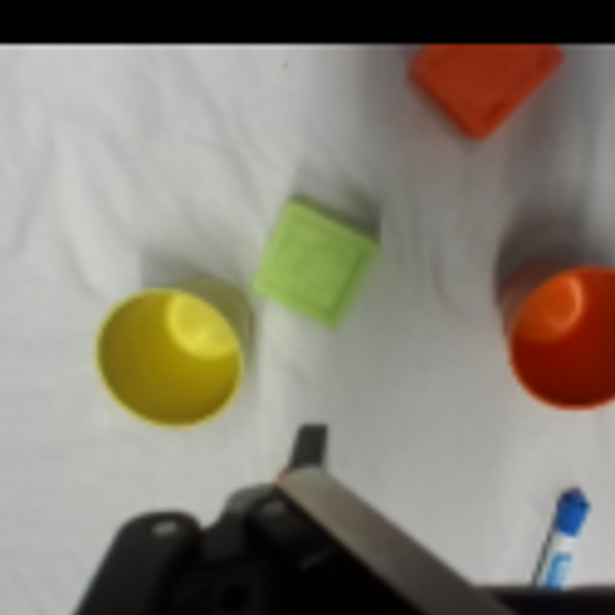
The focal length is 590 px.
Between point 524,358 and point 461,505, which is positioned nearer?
point 524,358

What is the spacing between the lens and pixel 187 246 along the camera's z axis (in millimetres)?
396

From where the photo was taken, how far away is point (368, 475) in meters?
0.421

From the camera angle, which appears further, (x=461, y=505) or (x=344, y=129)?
(x=461, y=505)

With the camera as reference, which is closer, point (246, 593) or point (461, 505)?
point (246, 593)

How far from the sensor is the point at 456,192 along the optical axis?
36.9 cm

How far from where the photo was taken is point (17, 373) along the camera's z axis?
43.0 centimetres

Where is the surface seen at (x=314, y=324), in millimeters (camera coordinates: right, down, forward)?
(5, 12, 398)

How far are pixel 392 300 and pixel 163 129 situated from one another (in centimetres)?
17.6

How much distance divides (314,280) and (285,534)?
0.792 feet

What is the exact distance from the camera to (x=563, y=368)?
1.152 feet

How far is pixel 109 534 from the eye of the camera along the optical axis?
0.455 metres

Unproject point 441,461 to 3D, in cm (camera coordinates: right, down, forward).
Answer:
(9.7, 11.2, 41.2)

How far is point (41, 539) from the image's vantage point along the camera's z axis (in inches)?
18.20

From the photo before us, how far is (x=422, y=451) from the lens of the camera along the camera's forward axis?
0.412 m

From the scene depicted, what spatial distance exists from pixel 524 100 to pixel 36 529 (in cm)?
45.7

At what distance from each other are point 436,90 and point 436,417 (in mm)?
212

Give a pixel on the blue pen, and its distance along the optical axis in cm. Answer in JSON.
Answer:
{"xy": [563, 534], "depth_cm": 40.7}
